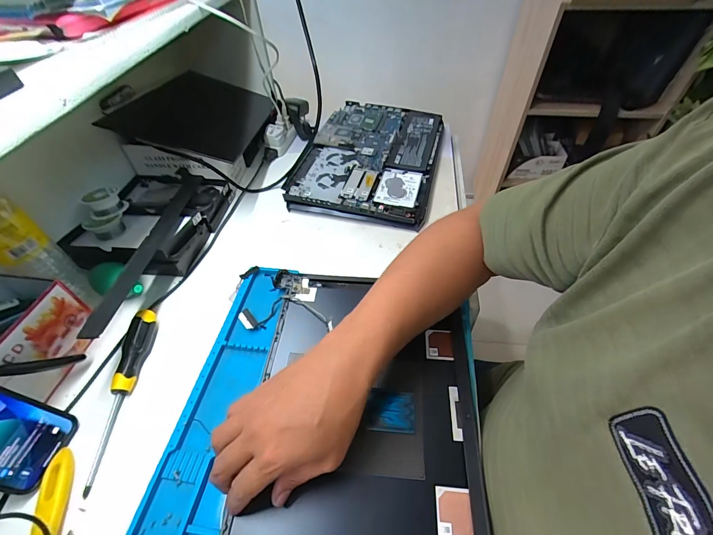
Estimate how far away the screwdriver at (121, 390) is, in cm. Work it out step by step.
Edges: (149, 308), (86, 498)
True size across the line of sight ≈ 23.2 cm
Size in pixels = √((149 − 86)² + (498 − 308)²) = 200 px
Focal length ≈ 340 px
Distance = focal length × true size / size in pixels = 340 × 23.2 / 200 = 39.4 cm
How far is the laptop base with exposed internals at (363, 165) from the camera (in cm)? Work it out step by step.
Edges: (283, 184), (428, 208)
True size across the line of sight ≈ 30.0 cm
Size in pixels = √((428 − 283)² + (208 − 184)²) = 147 px
Distance = focal length × true size / size in pixels = 340 × 30.0 / 147 = 69.4 cm
